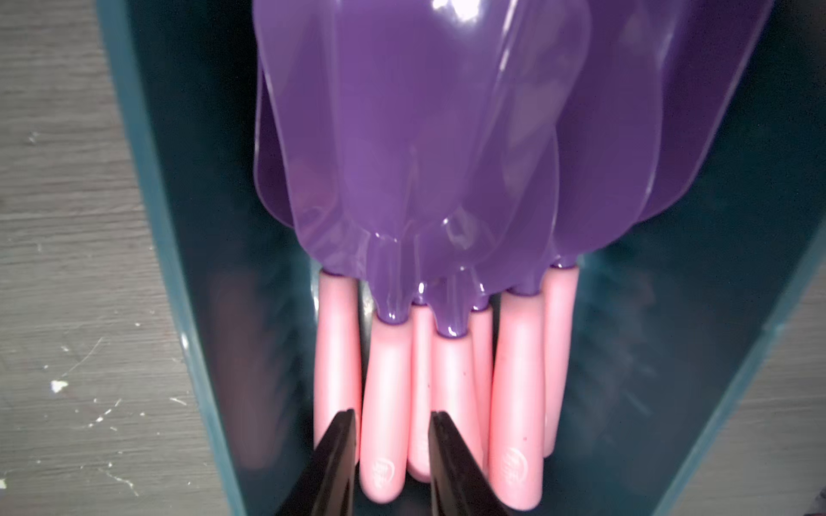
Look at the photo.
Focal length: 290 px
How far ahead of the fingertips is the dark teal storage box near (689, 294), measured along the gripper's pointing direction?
2.3 cm

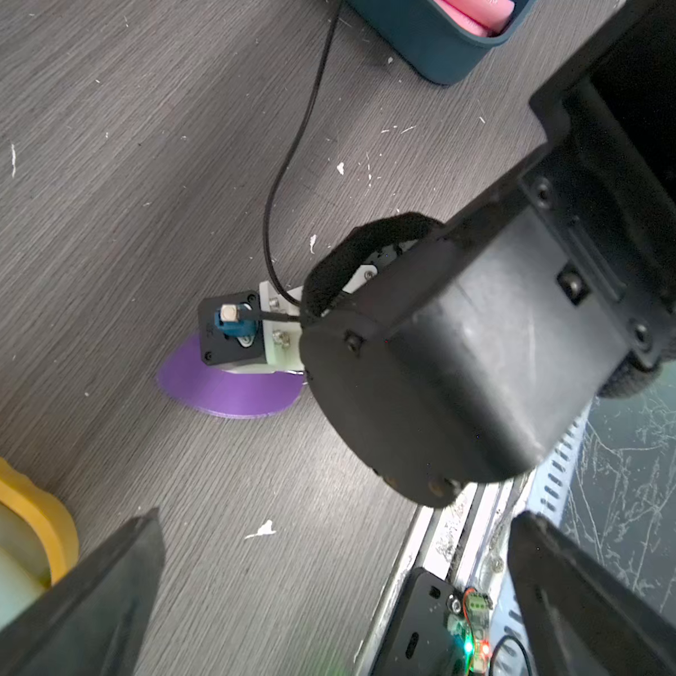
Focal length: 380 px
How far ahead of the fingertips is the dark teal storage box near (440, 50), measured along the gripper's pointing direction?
35.7 cm

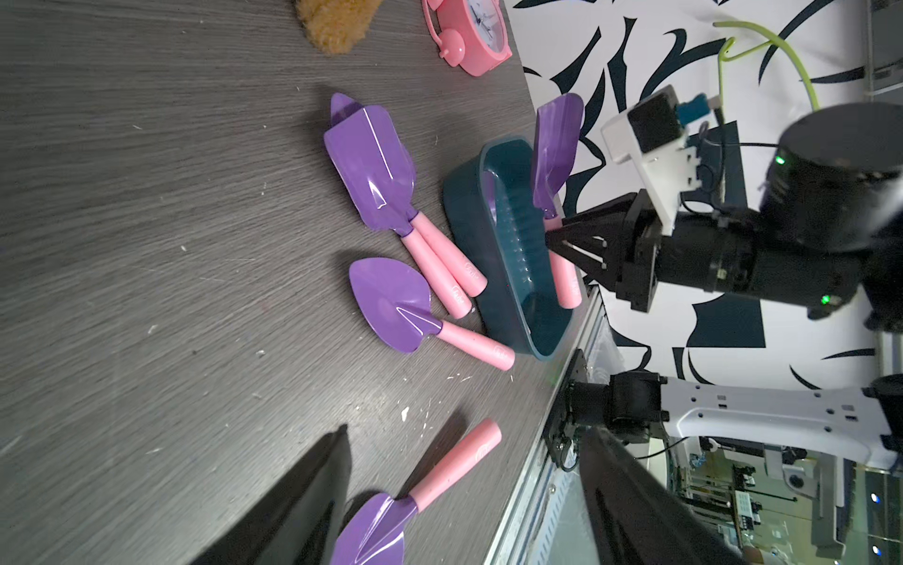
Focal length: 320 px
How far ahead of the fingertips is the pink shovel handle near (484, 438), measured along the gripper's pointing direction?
14.3 cm

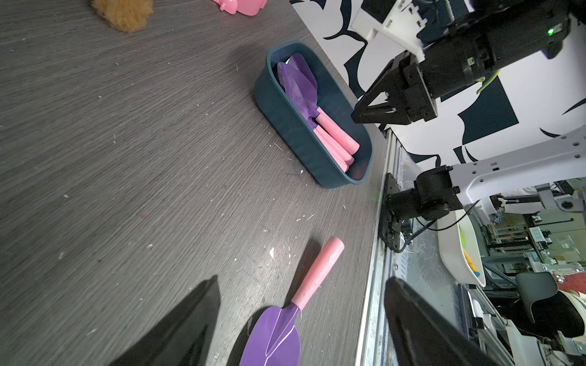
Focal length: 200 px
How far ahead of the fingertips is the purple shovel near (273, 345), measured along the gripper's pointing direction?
5.9 cm

